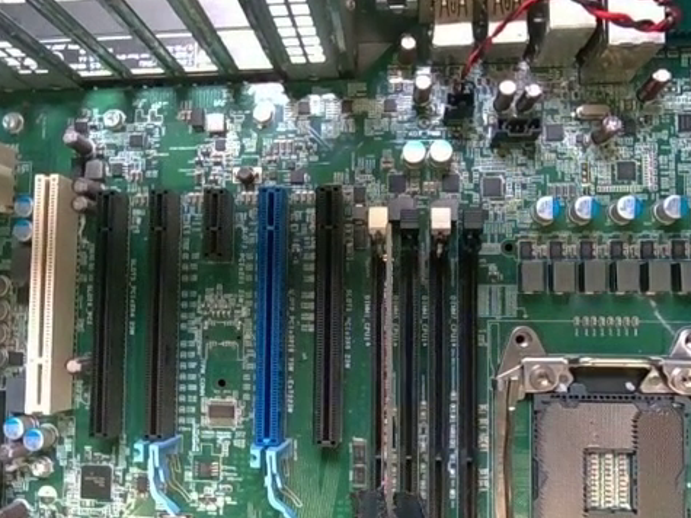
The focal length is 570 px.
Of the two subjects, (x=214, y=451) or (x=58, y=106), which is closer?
(x=214, y=451)

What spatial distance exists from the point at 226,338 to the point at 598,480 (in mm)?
139

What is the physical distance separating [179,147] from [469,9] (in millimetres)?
115

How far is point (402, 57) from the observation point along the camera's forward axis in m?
0.211

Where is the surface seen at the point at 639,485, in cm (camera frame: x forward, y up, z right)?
(18.7, -7.6, 9.9)

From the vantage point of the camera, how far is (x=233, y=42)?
0.195 m

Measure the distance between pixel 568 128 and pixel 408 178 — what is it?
0.059m

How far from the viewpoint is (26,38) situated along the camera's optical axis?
19.1 centimetres

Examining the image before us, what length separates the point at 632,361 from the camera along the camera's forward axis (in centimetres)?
19.2

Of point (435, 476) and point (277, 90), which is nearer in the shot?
point (435, 476)

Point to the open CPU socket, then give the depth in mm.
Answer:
[613,469], 189 mm

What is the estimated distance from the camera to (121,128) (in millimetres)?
222

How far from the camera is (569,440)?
0.191 m

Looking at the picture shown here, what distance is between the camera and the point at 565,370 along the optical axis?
0.632 feet

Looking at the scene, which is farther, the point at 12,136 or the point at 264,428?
the point at 12,136

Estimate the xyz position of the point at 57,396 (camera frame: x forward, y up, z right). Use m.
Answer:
(0.200, -0.049, -0.103)

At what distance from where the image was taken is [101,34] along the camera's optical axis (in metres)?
0.189

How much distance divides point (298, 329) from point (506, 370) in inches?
2.93
